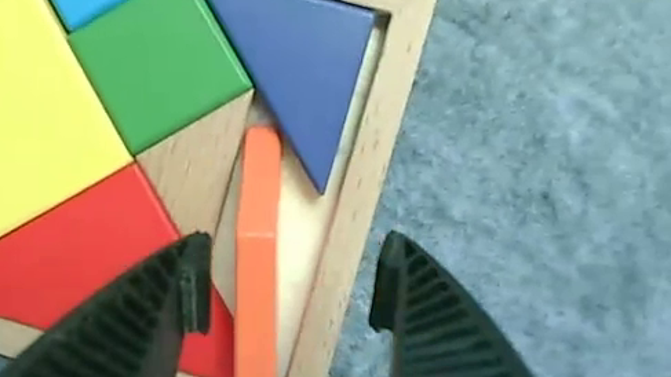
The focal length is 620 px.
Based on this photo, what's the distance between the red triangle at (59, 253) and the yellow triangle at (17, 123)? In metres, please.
About 0.036 metres.

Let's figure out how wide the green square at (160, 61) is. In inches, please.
Around 1.4 inches across.

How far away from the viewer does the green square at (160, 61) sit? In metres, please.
About 0.160 metres.

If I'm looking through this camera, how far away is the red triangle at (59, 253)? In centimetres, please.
Somewhere near 16.3 centimetres.

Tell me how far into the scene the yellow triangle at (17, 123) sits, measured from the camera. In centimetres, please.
The depth is 16.5 centimetres.

